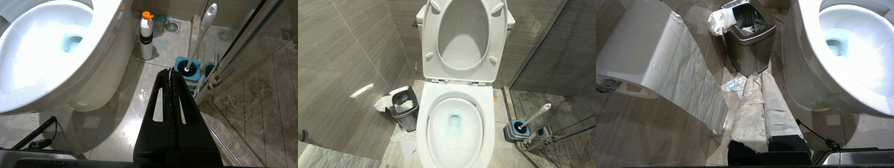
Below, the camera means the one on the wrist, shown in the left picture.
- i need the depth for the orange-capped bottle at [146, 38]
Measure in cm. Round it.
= 70
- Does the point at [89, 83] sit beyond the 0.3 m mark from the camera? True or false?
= True.
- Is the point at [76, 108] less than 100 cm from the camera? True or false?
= True.
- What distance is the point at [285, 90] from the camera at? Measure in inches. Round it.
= 31
